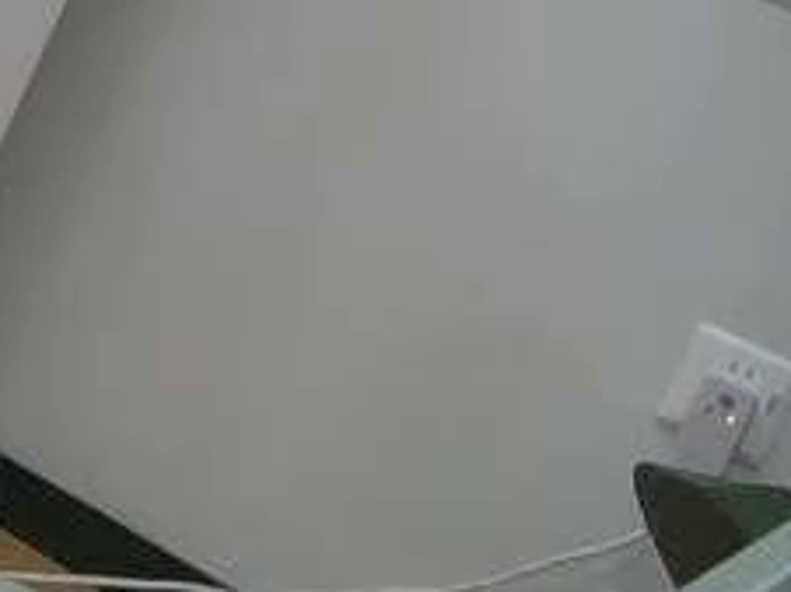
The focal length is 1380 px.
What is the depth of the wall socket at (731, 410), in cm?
100.0
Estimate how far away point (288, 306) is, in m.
1.190
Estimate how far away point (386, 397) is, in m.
1.154
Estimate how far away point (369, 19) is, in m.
1.198
